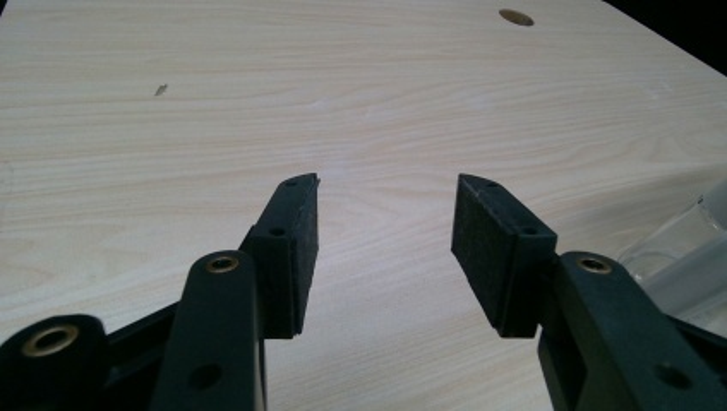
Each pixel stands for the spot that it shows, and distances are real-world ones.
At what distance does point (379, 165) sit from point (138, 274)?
0.529ft

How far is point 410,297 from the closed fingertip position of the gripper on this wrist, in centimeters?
10.1

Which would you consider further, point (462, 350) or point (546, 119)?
point (546, 119)

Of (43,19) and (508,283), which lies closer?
(508,283)

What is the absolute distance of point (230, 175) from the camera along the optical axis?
235 millimetres

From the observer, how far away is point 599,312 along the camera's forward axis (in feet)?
0.20

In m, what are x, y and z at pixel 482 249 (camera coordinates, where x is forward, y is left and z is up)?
(0.094, -0.030, -0.011)

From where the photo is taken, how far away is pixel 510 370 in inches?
7.36

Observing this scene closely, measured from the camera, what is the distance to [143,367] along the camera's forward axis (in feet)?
0.20

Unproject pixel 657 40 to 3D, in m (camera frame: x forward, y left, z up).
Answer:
(0.553, -0.440, 0.249)

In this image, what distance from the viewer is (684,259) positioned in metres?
0.17

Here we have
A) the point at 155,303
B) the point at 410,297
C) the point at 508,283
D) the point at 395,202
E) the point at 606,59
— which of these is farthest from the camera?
the point at 606,59

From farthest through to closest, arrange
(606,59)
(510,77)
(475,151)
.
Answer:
(606,59)
(510,77)
(475,151)

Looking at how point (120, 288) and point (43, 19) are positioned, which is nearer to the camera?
point (120, 288)

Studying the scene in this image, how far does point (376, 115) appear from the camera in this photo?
0.30 metres

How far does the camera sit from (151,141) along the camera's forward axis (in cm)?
24.0

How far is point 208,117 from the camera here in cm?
26.5

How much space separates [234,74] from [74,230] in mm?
169

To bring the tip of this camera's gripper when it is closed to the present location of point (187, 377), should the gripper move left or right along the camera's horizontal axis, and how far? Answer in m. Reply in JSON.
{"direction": "left", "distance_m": 0.033}

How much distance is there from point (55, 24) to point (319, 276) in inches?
12.19

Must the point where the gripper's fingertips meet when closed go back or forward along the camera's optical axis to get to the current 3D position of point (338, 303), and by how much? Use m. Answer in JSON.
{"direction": "forward", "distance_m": 0.079}

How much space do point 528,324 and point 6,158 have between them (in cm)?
27.9

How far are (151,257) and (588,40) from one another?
576mm

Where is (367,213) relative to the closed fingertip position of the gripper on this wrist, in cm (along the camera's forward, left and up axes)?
(12.2, 0.7, 0.3)

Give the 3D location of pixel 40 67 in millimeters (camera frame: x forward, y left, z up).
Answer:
(265, 232, 99)

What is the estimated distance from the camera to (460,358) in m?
0.19

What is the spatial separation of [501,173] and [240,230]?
0.19m
